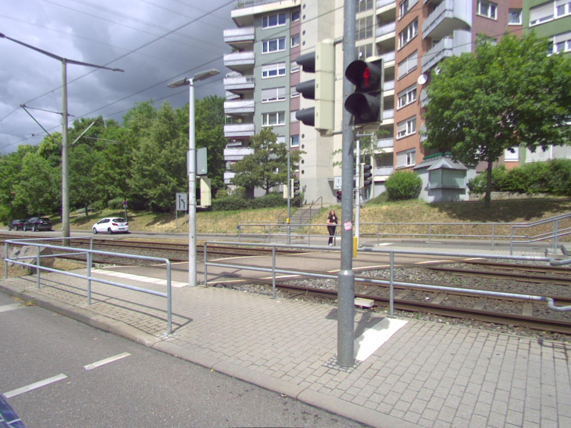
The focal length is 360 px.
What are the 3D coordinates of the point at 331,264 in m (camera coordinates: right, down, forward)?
(1.21, 1.29, 9.48)

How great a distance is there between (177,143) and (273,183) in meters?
10.7

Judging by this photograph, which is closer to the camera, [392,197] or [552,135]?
[552,135]

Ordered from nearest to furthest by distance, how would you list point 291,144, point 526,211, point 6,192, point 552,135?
point 552,135 < point 526,211 < point 291,144 < point 6,192

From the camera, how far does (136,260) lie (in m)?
12.7

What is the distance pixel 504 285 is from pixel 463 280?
79 centimetres

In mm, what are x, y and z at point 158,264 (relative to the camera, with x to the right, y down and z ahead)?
(-3757, 1444, 10333)

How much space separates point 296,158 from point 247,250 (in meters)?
21.9

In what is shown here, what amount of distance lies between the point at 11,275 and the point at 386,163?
3588cm

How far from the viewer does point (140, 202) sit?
156 feet

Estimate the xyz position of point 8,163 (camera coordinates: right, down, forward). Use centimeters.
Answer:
(-5512, -987, 6817)

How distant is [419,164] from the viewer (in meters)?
30.4

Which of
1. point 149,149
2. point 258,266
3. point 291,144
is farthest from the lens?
point 291,144

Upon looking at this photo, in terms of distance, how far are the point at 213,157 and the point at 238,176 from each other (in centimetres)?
1189

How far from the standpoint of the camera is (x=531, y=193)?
2401 centimetres

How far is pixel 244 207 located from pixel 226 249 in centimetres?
1992

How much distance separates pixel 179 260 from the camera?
1154 cm

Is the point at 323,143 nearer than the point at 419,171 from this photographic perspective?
No

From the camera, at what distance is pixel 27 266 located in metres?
8.63

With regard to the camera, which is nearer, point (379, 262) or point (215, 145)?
point (379, 262)

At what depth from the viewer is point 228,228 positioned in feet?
90.1

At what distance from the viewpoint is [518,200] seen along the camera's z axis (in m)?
20.1

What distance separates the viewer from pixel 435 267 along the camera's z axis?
9092 millimetres
